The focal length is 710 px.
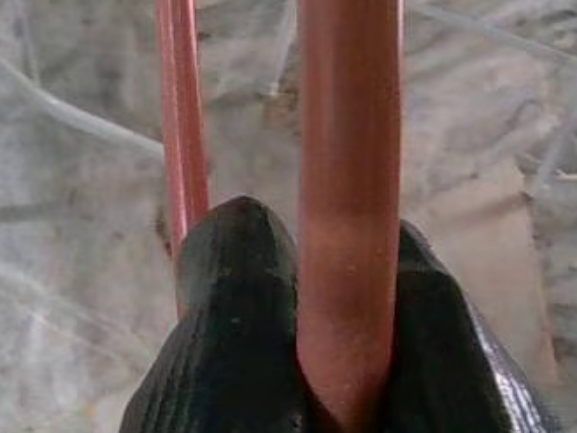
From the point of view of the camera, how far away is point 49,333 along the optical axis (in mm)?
843

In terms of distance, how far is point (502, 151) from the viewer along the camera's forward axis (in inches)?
42.59

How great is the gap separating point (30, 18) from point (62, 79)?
0.470 ft

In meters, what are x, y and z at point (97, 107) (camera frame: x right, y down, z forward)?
(-0.283, -0.160, 1.030)

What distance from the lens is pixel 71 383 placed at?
0.82 m

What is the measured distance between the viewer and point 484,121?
1.11m

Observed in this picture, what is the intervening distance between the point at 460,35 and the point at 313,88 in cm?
120.9

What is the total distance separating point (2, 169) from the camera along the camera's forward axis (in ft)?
3.14

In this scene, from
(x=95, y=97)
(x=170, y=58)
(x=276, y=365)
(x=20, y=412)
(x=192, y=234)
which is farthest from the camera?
(x=95, y=97)

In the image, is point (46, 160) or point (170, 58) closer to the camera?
point (170, 58)

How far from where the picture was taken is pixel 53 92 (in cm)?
103.7

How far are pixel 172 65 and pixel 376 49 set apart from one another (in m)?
0.06

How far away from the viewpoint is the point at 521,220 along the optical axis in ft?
3.36

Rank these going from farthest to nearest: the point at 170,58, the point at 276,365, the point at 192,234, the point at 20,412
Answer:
the point at 20,412, the point at 170,58, the point at 192,234, the point at 276,365

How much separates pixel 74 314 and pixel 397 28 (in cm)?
85.5

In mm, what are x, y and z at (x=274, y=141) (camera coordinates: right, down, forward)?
(-22, -109, 1031)

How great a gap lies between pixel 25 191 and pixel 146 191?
0.536ft

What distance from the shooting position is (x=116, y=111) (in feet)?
3.38

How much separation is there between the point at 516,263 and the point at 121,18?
708 millimetres

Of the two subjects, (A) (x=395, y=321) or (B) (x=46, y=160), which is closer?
(A) (x=395, y=321)

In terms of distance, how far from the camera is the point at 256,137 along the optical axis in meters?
1.03

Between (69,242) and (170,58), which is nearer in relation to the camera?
(170,58)

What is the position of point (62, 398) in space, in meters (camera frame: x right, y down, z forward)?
(-0.262, 0.211, 0.807)
